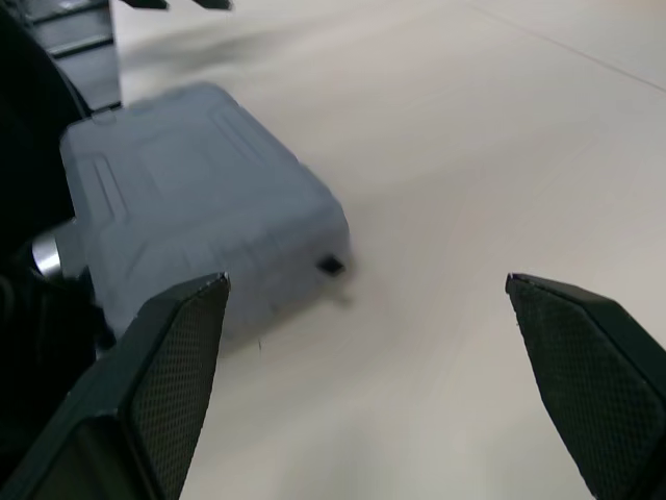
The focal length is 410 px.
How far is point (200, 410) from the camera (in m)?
0.078
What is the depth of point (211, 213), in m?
0.196
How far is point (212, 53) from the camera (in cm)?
45.1
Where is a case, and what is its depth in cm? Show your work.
Pixel: (199, 199)
Edges: (91, 273), (294, 154)
Span in the image = √((294 - 91)² + (273 - 154)²) = 235 px
Real span ≈ 11.6 cm
Depth = focal length · real span / span in the image = 410 · 11.6 / 235 = 20.2 cm
